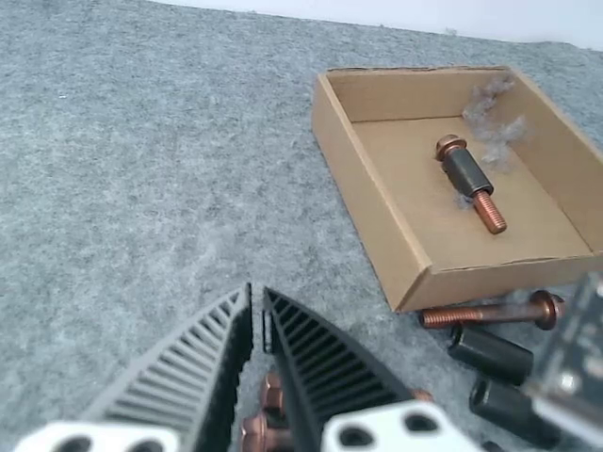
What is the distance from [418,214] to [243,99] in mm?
147

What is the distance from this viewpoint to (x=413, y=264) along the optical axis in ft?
0.600

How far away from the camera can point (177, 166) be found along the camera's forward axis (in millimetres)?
256

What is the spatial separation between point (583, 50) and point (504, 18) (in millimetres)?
81

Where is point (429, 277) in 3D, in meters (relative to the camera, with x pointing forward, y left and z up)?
(0.180, -0.054, -0.021)

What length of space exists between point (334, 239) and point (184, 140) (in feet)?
0.386

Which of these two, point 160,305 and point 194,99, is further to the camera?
point 194,99

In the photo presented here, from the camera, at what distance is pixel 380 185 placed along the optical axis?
8.05 inches

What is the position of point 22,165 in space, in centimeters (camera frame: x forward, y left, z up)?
(24.6, 16.1, 3.7)

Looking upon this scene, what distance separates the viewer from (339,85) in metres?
0.277

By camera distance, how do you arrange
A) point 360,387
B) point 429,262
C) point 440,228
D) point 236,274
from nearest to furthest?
point 360,387 → point 429,262 → point 236,274 → point 440,228

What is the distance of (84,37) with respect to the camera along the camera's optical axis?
1.083ft

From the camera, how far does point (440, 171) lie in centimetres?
27.7

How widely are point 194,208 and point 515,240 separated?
18.5cm

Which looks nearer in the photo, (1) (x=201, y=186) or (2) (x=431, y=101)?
(1) (x=201, y=186)

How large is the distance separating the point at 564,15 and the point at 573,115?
16.2cm

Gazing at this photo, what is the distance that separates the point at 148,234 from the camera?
0.731 ft

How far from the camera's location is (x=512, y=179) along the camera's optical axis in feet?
0.920

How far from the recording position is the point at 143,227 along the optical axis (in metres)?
0.226

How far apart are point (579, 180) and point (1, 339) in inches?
12.55

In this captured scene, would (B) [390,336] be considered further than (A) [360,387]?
Yes

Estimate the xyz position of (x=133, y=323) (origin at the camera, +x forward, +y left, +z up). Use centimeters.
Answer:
(19.2, 7.5, -4.3)

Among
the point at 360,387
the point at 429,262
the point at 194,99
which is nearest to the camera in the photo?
the point at 360,387
